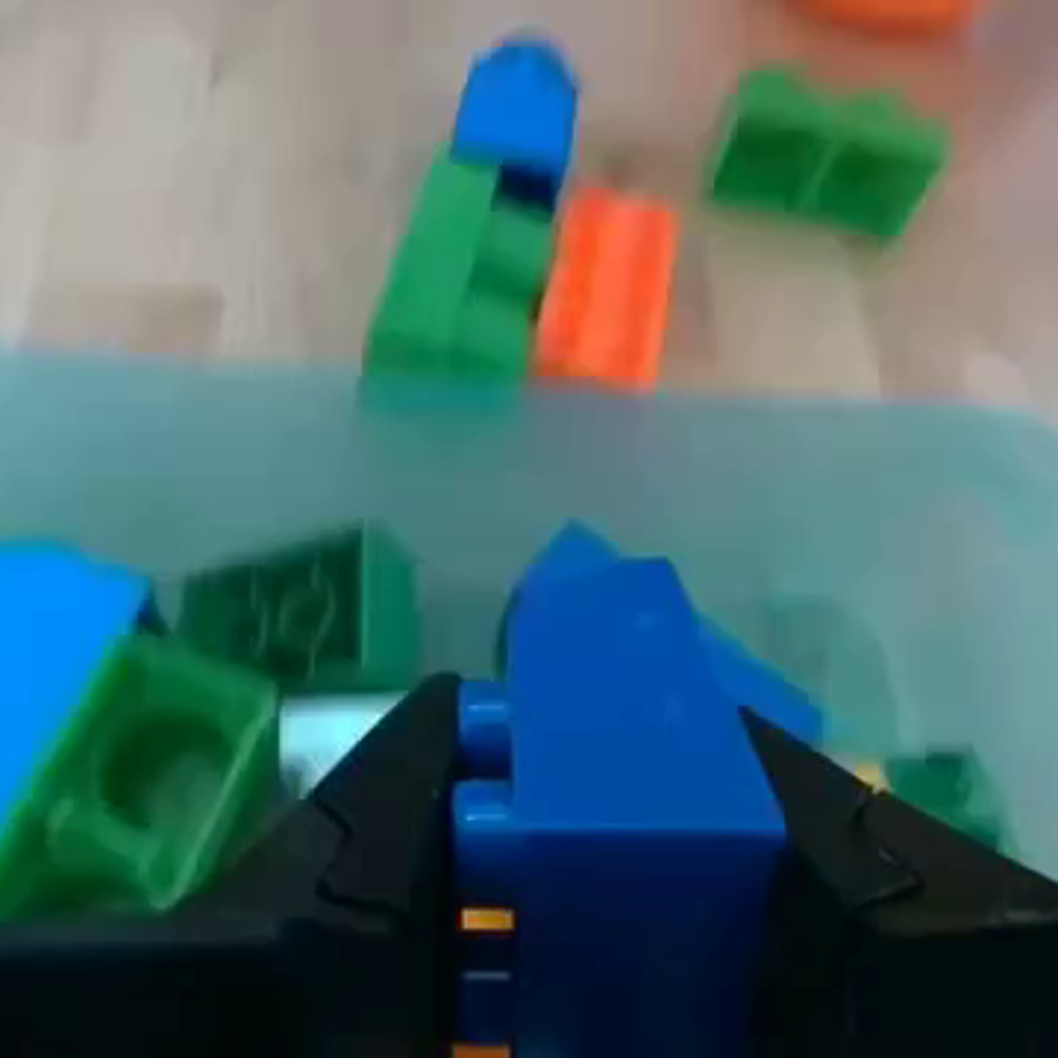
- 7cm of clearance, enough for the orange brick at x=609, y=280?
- yes
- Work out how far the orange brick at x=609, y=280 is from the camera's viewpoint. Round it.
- 25cm, roughly.
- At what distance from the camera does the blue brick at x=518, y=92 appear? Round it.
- Somewhere near 26cm.
